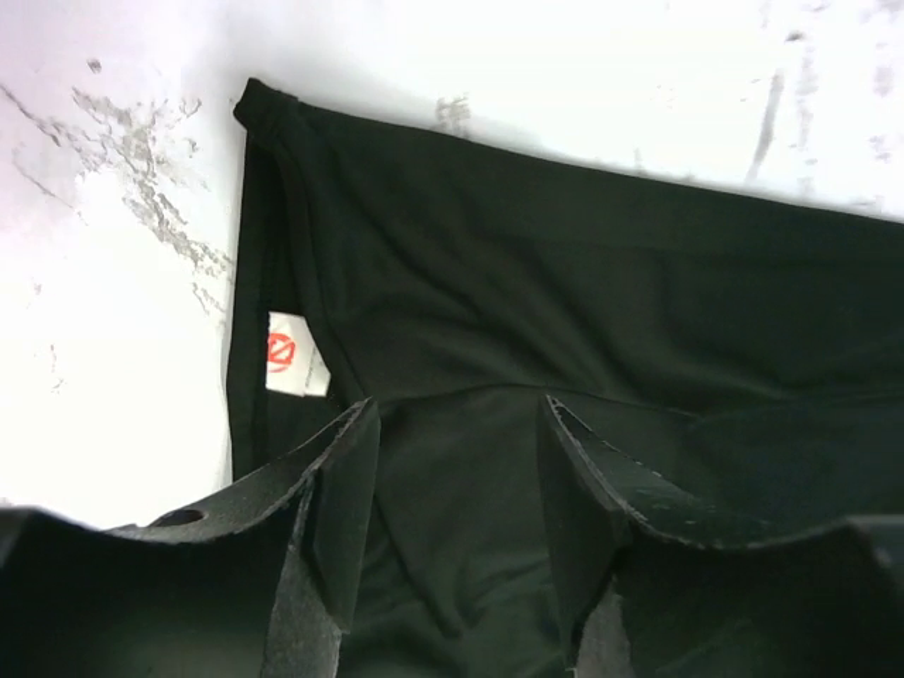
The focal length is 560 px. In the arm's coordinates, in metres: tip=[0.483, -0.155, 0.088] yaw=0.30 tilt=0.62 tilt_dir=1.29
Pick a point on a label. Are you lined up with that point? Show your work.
Label: at (297, 367)
Where the gripper would land if it went straight down: (383, 322)
Offset right in the image ~ -0.035 m
Offset up in the image ~ -0.014 m
Image right, in the arm's axes = (cos(yaw), sin(yaw)) = (cos(0.30), sin(0.30)) = (0.955, 0.296)
Image up, in the arm's axes = (-sin(yaw), cos(yaw)) = (-0.296, 0.955)
Move = offset right * image right + offset up * image up = -0.035 * (0.955, 0.296) + (-0.014) * (-0.296, 0.955) = (-0.029, -0.024) m
New position = tip + move = (0.483, -0.155) + (-0.029, -0.024) = (0.454, -0.179) m
Distance to move = sqrt((-0.029)**2 + (-0.024)**2) = 0.038 m
Lined up (within 0.02 m)? 0.038 >= 0.02, so no
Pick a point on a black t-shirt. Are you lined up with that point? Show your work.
Black t-shirt: at (469, 281)
Where the gripper would land if it went straight down: (383, 322)
Offset right in the image ~ 0.036 m
Offset up in the image ~ 0.012 m
Image right, in the arm's axes = (cos(yaw), sin(yaw)) = (cos(0.30), sin(0.30)) = (0.955, 0.296)
Image up, in the arm's axes = (-sin(yaw), cos(yaw)) = (-0.296, 0.955)
Move = offset right * image right + offset up * image up = 0.036 * (0.955, 0.296) + 0.012 * (-0.296, 0.955) = (0.031, 0.022) m
New position = tip + move = (0.483, -0.155) + (0.031, 0.022) = (0.514, -0.133) m
Distance to move = sqrt(0.031**2 + 0.022**2) = 0.038 m
Lined up (within 0.02 m)? 0.038 >= 0.02, so no
